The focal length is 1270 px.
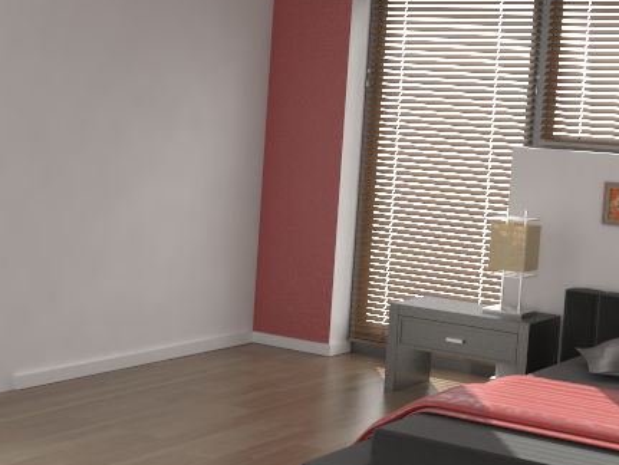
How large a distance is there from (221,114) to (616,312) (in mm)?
2270

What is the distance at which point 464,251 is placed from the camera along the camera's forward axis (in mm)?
6713

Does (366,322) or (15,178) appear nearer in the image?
(15,178)

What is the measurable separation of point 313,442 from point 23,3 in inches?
87.3

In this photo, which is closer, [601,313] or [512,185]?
[601,313]

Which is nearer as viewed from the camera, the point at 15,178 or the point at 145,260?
the point at 15,178

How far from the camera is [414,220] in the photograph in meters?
6.85

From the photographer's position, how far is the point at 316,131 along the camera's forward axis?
6931 mm

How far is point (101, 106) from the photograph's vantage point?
19.3ft

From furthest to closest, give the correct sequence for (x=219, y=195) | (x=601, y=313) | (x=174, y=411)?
(x=219, y=195) → (x=601, y=313) → (x=174, y=411)

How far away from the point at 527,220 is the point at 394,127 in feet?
4.02

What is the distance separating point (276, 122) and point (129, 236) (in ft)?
4.24

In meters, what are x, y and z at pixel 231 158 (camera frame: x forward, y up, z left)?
(6.85, 0.40, 0.42)

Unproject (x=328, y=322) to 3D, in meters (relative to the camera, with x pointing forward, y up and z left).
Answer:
(6.95, -0.49, -0.10)

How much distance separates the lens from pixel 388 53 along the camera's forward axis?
690cm

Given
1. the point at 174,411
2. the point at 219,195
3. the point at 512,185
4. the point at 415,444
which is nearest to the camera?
the point at 415,444

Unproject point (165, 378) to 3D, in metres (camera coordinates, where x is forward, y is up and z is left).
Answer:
(6.06, -0.69, 0.69)

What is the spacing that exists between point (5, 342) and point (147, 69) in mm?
1523

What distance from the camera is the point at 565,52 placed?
6388mm

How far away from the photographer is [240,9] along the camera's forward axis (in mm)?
6772

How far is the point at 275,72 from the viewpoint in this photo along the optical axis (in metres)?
7.05

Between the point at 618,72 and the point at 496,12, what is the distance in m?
0.69

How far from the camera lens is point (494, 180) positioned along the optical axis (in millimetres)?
6611
